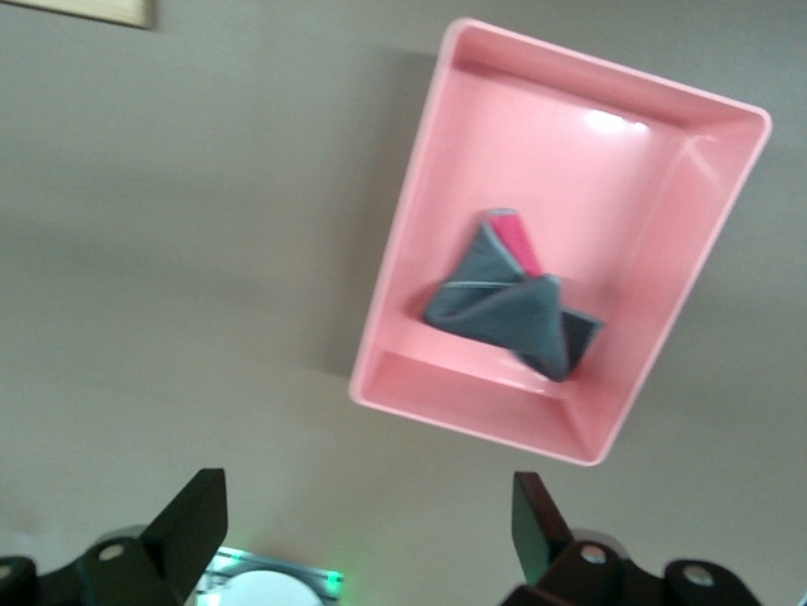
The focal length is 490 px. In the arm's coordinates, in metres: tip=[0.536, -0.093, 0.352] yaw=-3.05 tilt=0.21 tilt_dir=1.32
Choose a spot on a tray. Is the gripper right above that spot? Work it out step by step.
Tray: at (621, 163)
Where the gripper would land: (417, 255)
Error right in the picture ≈ 0.192 m
Error up in the picture ≈ 0.090 m
Picture right, in the arm's axes = (cos(yaw), sin(yaw)) = (cos(-3.05), sin(-3.05)) = (-0.996, -0.091)
Picture up, in the arm's axes = (-sin(yaw), cos(yaw)) = (0.091, -0.996)
Move = error right × picture right + error up × picture up = 0.192 × (-0.996, -0.091) + 0.090 × (0.091, -0.996) = (-0.183, -0.107) m
New position = tip + move = (0.536, -0.093) + (-0.183, -0.107) = (0.353, -0.200) m
Length of the move = √((-0.183)² + (-0.107)²) = 0.212 m
Lined up (within 0.02 m)? 0.212 ≥ 0.02, so no
